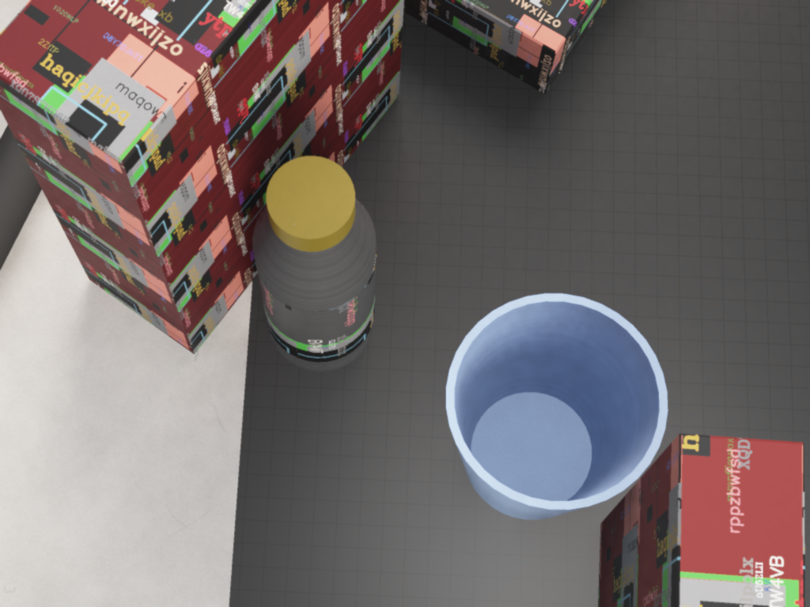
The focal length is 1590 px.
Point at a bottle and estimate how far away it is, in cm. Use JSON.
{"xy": [316, 265], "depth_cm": 55.3}
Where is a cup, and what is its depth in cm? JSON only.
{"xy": [554, 405], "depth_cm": 66.0}
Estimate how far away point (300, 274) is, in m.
0.558
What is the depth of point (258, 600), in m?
0.637
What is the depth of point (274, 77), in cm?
53.9
